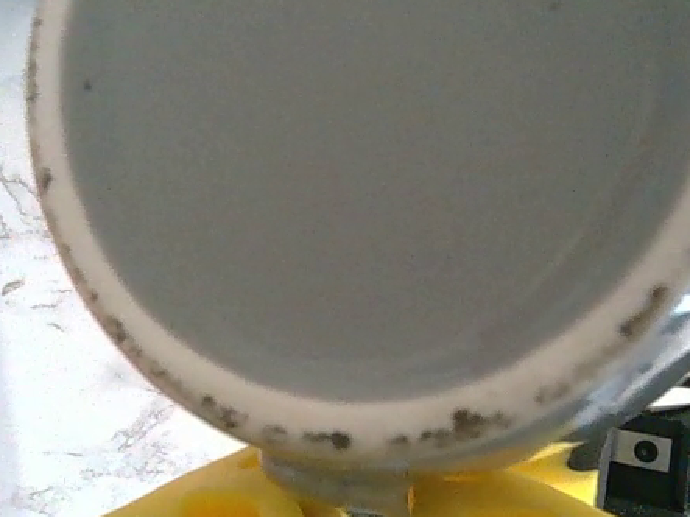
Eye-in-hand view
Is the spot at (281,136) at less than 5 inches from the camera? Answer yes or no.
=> Yes
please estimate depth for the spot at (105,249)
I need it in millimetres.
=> Roughly 65 millimetres
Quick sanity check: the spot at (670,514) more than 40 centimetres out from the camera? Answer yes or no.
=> No
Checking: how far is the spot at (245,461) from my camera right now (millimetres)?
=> Roughly 81 millimetres
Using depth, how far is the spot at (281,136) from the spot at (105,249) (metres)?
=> Roughly 0.022 metres
